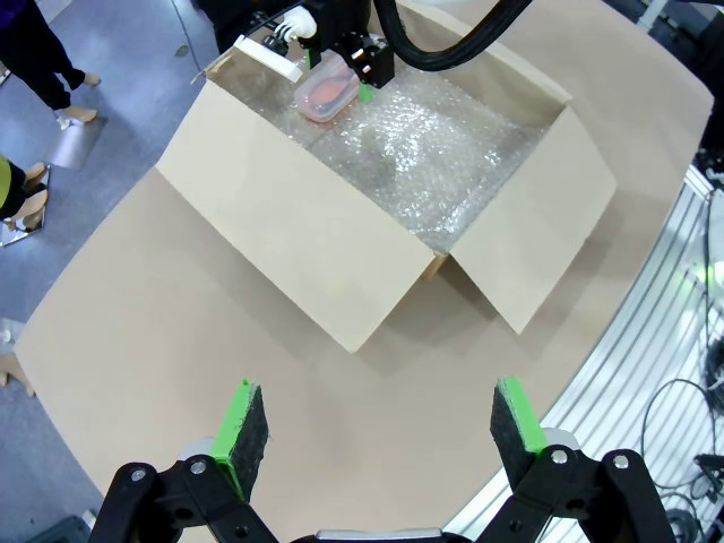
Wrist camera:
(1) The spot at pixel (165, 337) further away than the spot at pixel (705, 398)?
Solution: No
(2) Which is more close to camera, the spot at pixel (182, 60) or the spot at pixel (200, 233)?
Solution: spot at pixel (200, 233)
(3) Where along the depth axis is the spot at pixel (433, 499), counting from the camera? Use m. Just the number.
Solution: 0.411
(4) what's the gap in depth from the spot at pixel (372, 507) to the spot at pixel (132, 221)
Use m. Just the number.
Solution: 0.090
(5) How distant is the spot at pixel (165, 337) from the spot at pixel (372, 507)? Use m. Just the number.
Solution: 0.318
